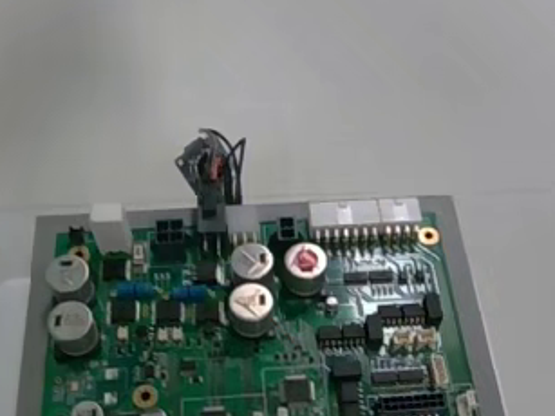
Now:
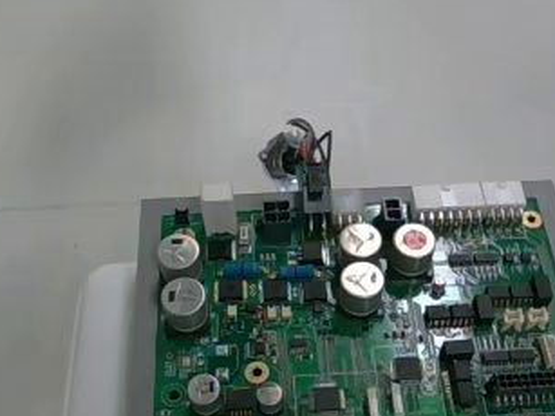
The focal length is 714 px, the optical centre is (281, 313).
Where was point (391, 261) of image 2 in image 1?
[284, 280]
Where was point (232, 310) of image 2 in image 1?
[123, 332]
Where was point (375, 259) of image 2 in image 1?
[266, 280]
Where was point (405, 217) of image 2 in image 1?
[301, 236]
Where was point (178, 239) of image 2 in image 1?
[67, 261]
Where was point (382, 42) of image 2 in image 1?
[312, 41]
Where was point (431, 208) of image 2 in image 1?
[326, 226]
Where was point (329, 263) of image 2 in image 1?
[224, 282]
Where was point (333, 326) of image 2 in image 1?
[224, 348]
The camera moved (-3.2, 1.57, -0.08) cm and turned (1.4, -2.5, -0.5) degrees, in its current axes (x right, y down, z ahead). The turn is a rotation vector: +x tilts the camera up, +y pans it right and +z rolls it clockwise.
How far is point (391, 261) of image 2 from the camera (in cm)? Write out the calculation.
Same point in image 1: (284, 280)
Lens distortion: small
Corrected for the turn = (284, 280) rotated by (-1.4, 2.5, 0.5) degrees = (315, 298)
Shift in x = 315 − 391 = -76 px
Pixels from centre = 315 − 281 = 34 px
Depth = (focal length × move right − pixels from centre × move ahead) ÷ shift = (714 × (-3.2) − 34 × (-0.08)) ÷ (-76) = (-2284.8 − (-2.72)) ÷ (-76) = -2282.08 ÷ (-76) = 30.0 cm
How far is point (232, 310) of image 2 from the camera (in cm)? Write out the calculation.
Same point in image 1: (123, 332)
Lens distortion: small
Corrected for the turn = (123, 332) rotated by (-1.4, 2.5, 0.5) degrees = (155, 348)
Shift in x = 155 − 232 = -77 px
Pixels from centre = 155 − 281 = -126 px
Depth = (focal length × move right − pixels from centre × move ahead) ÷ shift = (714 × (-3.2) − (-126) × (-0.08)) ÷ (-77) = (-2284.8 − 10.08) ÷ (-77) = -2294.88 ÷ (-77) = 29.8 cm
